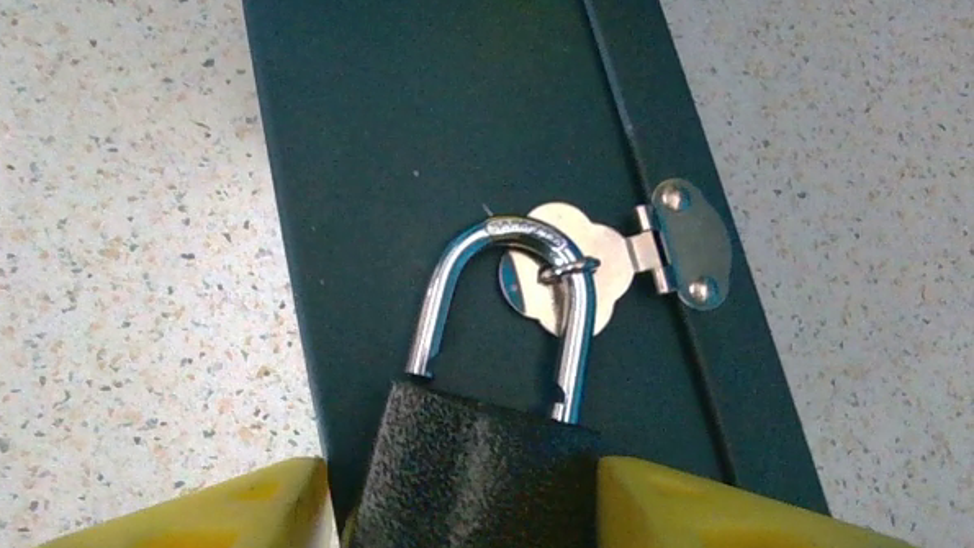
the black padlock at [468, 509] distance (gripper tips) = 10 mm
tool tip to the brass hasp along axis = 30 mm
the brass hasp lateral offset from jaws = 39 mm right
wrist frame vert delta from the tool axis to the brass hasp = 26 mm up
